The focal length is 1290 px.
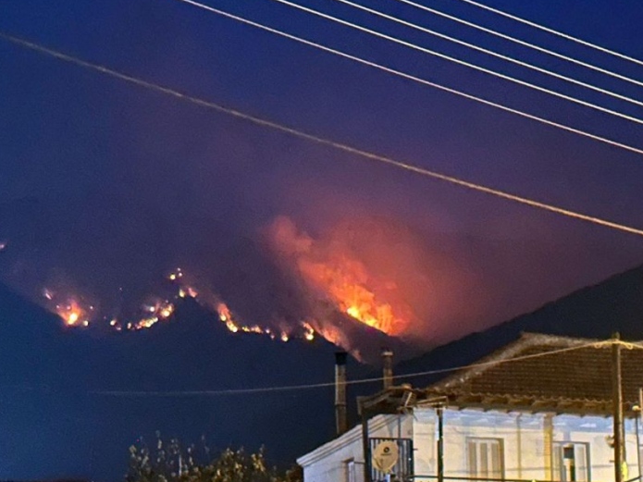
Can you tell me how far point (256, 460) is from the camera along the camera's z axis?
2477 cm

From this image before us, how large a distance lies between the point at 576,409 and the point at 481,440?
258 centimetres

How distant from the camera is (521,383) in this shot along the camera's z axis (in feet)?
116

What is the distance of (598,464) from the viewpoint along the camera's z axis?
3380 centimetres

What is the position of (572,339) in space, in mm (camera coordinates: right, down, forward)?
(7551, 2982, 39162)

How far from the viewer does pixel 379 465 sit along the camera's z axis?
30.7 meters

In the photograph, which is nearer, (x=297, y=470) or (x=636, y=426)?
(x=636, y=426)

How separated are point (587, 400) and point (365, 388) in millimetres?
39848

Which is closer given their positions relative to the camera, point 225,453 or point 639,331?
point 225,453

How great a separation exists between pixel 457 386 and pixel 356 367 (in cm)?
4625

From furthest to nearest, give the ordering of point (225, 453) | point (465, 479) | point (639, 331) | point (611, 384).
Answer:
point (639, 331), point (611, 384), point (465, 479), point (225, 453)

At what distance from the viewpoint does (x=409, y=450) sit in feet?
105

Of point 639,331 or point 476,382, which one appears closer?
point 476,382

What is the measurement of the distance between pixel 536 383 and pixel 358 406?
608cm

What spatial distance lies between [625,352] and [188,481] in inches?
773

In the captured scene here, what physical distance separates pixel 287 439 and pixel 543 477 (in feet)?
140

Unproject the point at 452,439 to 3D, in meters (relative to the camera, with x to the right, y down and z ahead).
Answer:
(3.30, 4.99, 32.58)

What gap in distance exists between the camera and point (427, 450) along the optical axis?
106 feet

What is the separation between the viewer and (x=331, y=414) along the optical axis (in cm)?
7276

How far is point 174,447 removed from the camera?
97.3 feet

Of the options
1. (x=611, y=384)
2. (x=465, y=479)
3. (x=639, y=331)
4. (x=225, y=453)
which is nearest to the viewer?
(x=225, y=453)

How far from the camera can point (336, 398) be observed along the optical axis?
142 ft

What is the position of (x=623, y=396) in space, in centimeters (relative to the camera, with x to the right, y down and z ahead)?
(835, 430, 3604)
